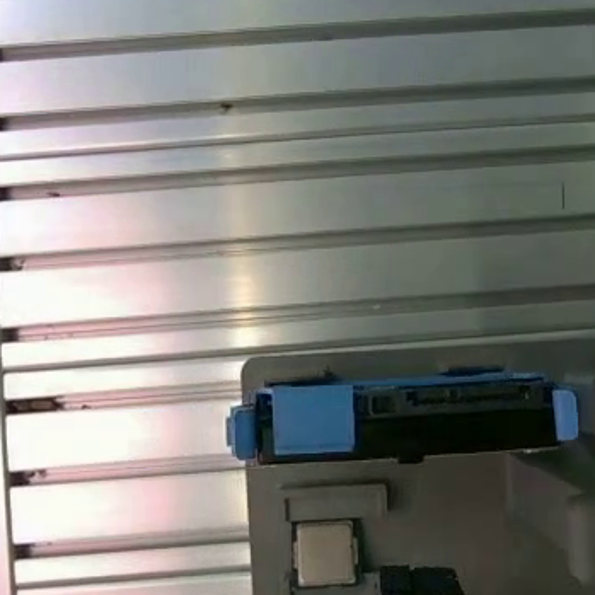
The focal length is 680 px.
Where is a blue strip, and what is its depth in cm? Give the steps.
Position in the image: (311, 416)
Endpoints: (273, 420), (353, 420)
Apparent span = 353 - 273 = 80 px
Physical span ~ 2.6 cm
Depth = focal length * physical span / apparent span = 680 * 2.6 / 80 = 22.1 cm
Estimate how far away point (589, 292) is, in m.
0.39
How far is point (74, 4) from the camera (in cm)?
38.5
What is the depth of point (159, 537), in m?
0.37
